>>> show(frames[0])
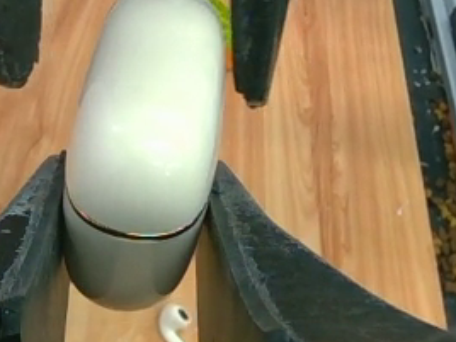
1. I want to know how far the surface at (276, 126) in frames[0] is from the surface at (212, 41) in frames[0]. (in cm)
Around 38.7 cm.
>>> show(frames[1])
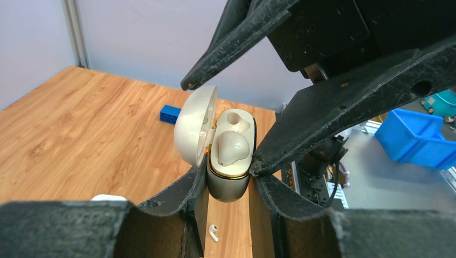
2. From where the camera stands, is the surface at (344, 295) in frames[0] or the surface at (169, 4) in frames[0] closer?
The surface at (344, 295) in frames[0].
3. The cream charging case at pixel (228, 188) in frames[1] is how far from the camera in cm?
Around 10.7 cm.
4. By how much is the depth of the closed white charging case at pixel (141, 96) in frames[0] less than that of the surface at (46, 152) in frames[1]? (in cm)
39.3 cm.
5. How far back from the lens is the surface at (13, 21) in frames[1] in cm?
Around 54.9 cm.
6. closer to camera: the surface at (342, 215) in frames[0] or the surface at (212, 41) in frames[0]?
The surface at (212, 41) in frames[0].
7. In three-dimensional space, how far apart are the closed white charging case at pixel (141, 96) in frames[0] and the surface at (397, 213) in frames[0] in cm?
Around 39.0 cm.
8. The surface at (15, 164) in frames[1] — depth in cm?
Around 46.2 cm.
